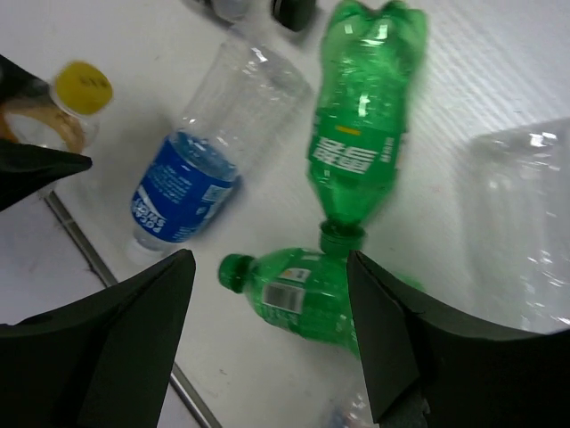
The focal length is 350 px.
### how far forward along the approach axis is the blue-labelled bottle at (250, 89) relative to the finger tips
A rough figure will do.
0.18 metres

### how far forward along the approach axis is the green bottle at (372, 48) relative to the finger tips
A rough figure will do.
0.11 metres

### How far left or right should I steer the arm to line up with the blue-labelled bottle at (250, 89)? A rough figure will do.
left: 0.02 metres

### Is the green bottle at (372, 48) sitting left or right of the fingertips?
right

